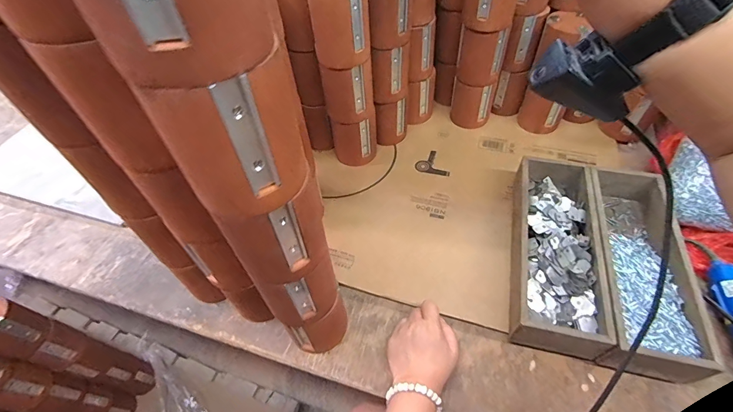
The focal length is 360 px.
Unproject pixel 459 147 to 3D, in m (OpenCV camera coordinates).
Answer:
(0.182, -0.114, 0.687)

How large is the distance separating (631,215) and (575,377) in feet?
0.917

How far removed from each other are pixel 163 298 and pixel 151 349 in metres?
0.659

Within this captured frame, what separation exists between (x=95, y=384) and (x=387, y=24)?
37.99 inches

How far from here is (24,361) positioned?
2.199ft

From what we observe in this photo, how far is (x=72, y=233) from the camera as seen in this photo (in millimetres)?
628

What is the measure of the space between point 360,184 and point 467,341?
0.305 m

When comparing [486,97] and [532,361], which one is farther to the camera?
[486,97]

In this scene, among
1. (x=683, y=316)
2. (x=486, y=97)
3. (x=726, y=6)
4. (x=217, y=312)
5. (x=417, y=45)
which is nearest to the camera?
(x=726, y=6)

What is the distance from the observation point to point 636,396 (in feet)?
1.372

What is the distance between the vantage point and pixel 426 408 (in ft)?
1.273

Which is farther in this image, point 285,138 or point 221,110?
point 285,138

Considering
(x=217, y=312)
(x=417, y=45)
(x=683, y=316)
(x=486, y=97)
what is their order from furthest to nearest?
(x=486, y=97)
(x=417, y=45)
(x=217, y=312)
(x=683, y=316)

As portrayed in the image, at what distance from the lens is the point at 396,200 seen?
0.610 meters

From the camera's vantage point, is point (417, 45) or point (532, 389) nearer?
point (532, 389)

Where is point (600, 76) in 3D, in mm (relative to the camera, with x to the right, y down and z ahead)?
(148, -82, 218)

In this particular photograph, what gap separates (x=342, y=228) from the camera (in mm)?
573

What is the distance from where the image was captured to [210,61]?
0.529 ft

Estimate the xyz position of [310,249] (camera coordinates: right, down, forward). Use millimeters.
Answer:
(-48, 38, 312)

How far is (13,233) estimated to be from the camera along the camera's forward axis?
62.8 cm

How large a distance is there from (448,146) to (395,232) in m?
0.228

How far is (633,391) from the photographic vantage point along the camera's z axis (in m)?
0.421

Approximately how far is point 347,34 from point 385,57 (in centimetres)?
9.2
